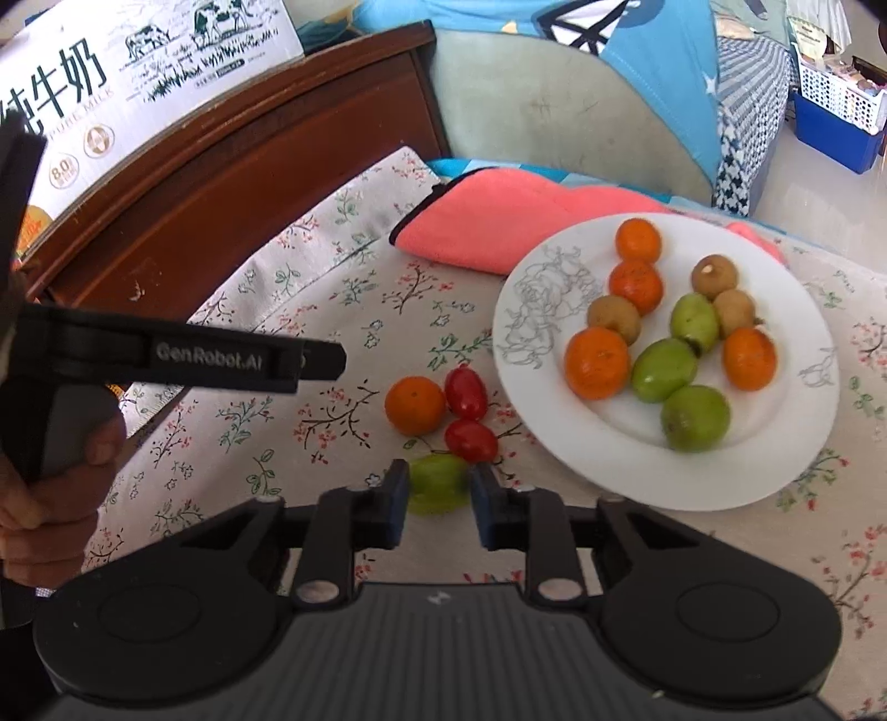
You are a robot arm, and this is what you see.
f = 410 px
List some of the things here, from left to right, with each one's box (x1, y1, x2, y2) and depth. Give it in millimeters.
1. pink cloth: [391, 168, 784, 275]; 287 mm
2. red cherry tomato: [444, 365, 488, 420]; 205 mm
3. red cherry tomato: [445, 419, 498, 464]; 187 mm
4. white plate: [493, 214, 839, 511]; 170 mm
5. brown round fruit: [587, 295, 641, 346]; 190 mm
6. brown round fruit: [691, 255, 738, 301]; 188 mm
7. brown round fruit: [713, 289, 756, 339]; 173 mm

